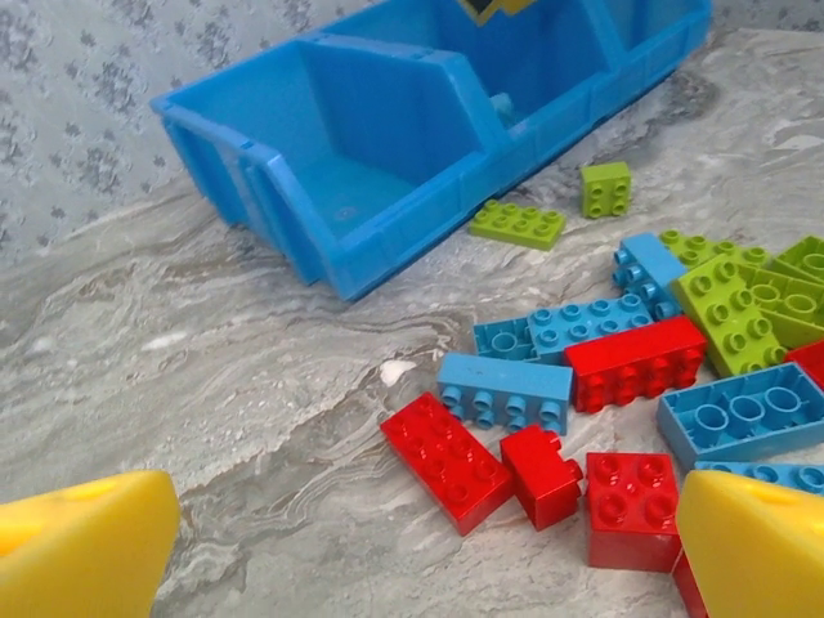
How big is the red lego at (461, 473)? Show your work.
Real span ≈ 6.4 cm
Edges: (408, 406), (492, 512)
Span in pixels = √((492 − 408)² + (512 − 406)²) = 135 px
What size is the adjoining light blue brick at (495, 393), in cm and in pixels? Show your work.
Real span ≈ 6.3 cm
Edges: (438, 386), (568, 403)
Span in pixels = √((568 − 438)² + (403 − 386)²) = 131 px
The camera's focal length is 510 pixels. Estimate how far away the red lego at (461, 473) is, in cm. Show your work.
Distance = focal length × real span ÷ span in pixels = 510 × 6.4 ÷ 135 = 24.2 cm
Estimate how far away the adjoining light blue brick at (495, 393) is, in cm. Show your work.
Distance = focal length × real span ÷ span in pixels = 510 × 6.3 ÷ 131 = 24.5 cm
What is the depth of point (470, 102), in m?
0.35
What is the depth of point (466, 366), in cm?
25.4
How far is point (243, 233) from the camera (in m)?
0.45
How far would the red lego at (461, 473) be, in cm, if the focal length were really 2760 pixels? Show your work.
Distance = focal length × real span ÷ span in pixels = 2760 × 6.4 ÷ 135 = 130.8 cm
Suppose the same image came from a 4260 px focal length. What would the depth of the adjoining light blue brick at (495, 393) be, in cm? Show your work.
Distance = focal length × real span ÷ span in pixels = 4260 × 6.3 ÷ 131 = 204.9 cm
